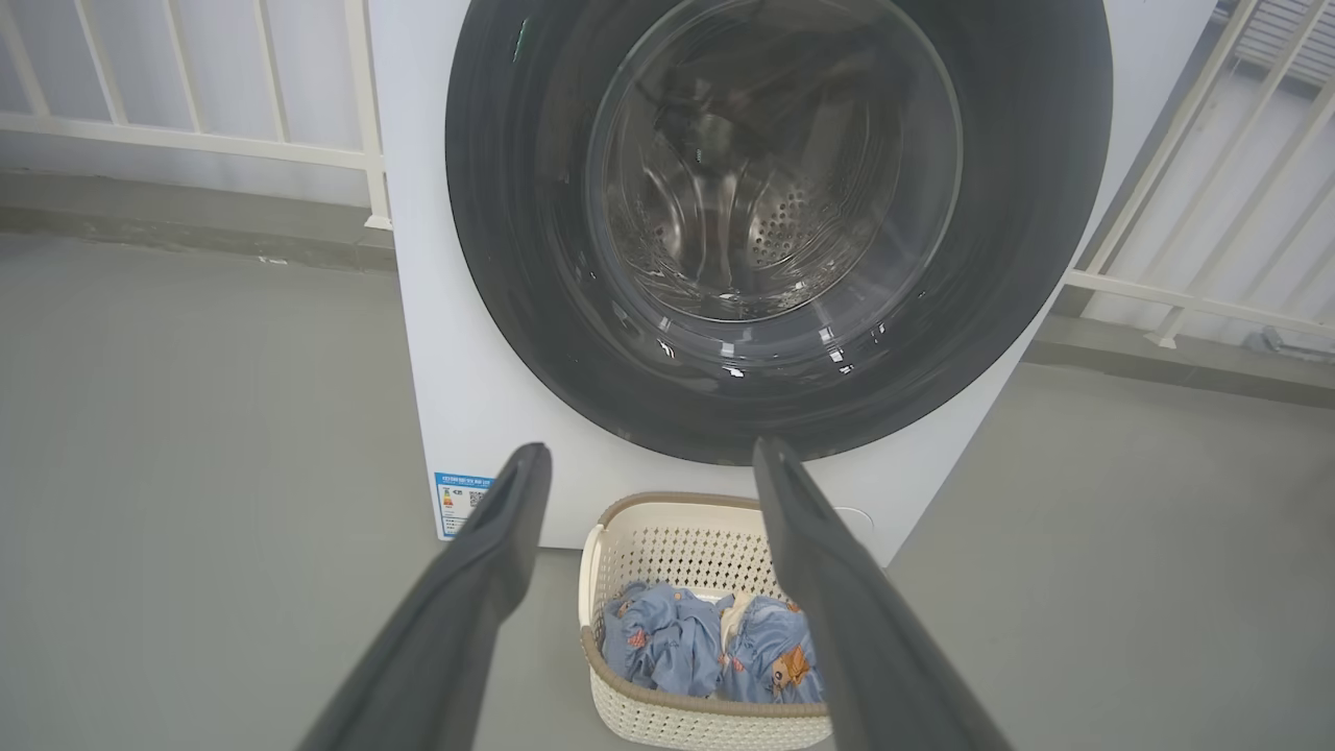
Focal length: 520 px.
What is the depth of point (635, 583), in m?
0.593
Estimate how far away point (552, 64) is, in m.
0.338
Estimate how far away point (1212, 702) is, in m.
0.594
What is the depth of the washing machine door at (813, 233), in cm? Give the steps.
Physical span ≈ 46.7 cm
Opposite edges: (457, 233), (1082, 233)
Span in pixels = 1082 - 457 = 625 px
Depth = focal length * physical span / span in pixels = 520 * 46.7 / 625 = 38.9 cm
